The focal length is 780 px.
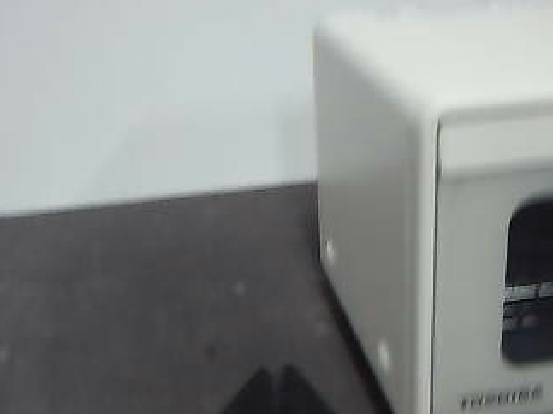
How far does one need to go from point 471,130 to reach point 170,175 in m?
0.490

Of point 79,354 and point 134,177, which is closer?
point 79,354

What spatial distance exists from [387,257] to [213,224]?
35.3 centimetres

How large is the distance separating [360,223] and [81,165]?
1.314 feet

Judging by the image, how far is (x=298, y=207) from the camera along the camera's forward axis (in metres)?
0.737

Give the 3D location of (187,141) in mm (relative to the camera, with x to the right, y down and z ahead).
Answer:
(-86, -64, 753)

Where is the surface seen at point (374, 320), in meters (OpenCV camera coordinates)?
(0.054, 0.063, 0.427)

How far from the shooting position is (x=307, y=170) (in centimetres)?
78.6

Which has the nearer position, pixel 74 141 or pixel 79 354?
pixel 79 354

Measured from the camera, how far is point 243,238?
68.4 cm

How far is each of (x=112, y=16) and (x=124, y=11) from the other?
0.038 ft

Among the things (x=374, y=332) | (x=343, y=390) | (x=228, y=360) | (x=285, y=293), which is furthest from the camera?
(x=285, y=293)

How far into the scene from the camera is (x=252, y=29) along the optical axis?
28.21 inches

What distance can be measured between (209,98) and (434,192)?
446 millimetres

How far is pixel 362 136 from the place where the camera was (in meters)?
0.399

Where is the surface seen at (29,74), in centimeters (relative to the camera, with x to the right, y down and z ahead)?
(-22.3, -12.0, 70.4)

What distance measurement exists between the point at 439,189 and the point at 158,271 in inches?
14.29

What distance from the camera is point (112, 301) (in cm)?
59.6

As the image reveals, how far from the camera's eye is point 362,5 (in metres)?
0.721

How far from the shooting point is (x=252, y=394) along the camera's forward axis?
0.363ft

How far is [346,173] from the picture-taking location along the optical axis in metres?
0.442

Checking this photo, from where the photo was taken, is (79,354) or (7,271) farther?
(7,271)

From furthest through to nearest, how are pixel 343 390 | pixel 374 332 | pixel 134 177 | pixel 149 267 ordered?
pixel 134 177, pixel 149 267, pixel 343 390, pixel 374 332
